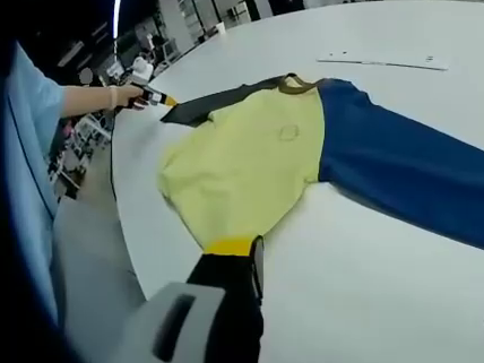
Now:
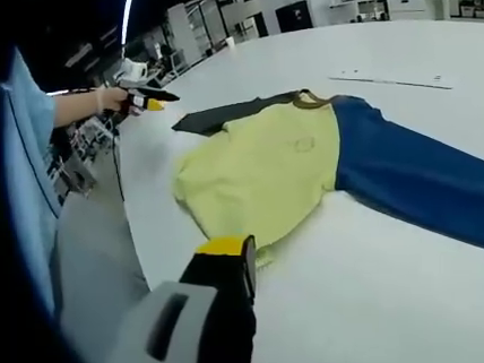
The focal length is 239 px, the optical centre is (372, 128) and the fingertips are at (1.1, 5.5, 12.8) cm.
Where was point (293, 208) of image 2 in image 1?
[276, 202]
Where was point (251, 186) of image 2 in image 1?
[236, 179]
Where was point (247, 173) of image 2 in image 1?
[231, 166]
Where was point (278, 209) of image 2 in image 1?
[261, 204]
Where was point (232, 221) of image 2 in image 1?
[216, 216]
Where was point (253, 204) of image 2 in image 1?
[238, 198]
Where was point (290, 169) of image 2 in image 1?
[272, 159]
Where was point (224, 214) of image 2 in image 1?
[208, 209]
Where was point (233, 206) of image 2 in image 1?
[218, 201]
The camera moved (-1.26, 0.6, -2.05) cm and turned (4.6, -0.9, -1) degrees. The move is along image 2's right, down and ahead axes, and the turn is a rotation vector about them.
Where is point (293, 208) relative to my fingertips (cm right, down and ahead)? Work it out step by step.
Same point in image 1: (276, 202)
Lens distortion: too large to triangulate
Estimated depth ≈ 24.5 cm
Right of the camera ≈ -8.8 cm
Down from the camera ≈ 8.9 cm
Offset = (right, down, depth) − fingertips = (-8.8, 8.9, 24.5) − (1.1, 5.5, 12.8) = (-9.9, 3.4, 11.7) cm
Is that point where the fingertips would close? no
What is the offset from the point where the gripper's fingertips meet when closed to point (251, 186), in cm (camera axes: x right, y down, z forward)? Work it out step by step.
Same point in image 1: (236, 179)
Lens distortion: too large to triangulate
Estimated depth ≈ 28.6 cm
Right of the camera ≈ -16.2 cm
Down from the camera ≈ 7.7 cm
Offset = (right, down, depth) − fingertips = (-16.2, 7.7, 28.6) − (1.1, 5.5, 12.8) = (-17.3, 2.2, 15.8) cm
Is that point where the fingertips would close? no
